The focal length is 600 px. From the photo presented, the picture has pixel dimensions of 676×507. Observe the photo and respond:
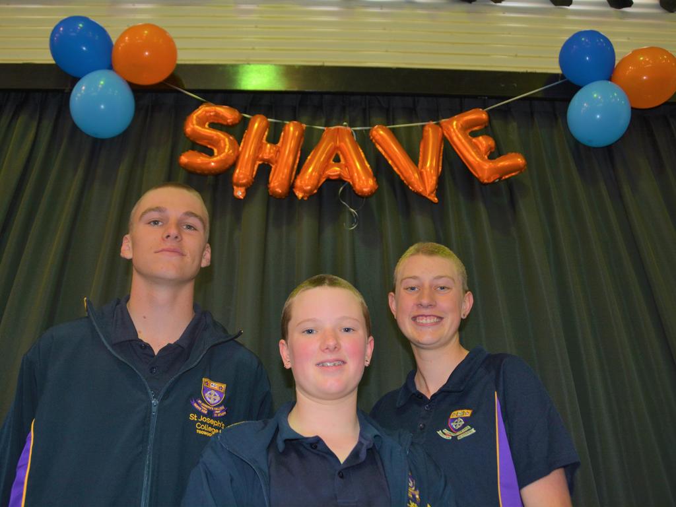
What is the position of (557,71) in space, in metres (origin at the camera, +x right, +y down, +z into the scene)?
(1.17, -0.97, 3.23)

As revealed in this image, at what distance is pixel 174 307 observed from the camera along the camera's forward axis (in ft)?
6.11

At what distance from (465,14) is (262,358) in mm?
2207

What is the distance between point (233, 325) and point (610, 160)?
2083 millimetres

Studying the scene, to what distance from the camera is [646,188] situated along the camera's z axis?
3.02 meters

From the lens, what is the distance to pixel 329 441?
1435 millimetres

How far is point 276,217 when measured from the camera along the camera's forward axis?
112 inches

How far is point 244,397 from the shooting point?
6.06 feet

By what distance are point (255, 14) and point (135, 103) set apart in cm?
85

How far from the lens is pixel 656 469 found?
2.43 metres

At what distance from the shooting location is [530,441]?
1.63 meters

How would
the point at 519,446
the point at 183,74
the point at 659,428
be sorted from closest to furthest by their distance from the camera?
the point at 519,446 → the point at 659,428 → the point at 183,74

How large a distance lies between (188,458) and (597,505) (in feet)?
5.22

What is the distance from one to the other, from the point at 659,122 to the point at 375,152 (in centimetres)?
156

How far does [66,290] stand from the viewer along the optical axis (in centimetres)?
268

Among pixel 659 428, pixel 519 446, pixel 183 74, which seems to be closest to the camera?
pixel 519 446

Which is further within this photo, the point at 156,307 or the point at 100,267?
the point at 100,267

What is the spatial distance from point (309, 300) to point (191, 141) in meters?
1.71

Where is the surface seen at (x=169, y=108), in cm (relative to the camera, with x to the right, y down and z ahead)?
(-85, -74, 307)

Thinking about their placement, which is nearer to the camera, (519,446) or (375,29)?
(519,446)

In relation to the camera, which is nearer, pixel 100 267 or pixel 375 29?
pixel 100 267

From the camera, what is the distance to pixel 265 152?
2738 millimetres

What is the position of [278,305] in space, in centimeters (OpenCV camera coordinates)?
(-26, 23, 266)
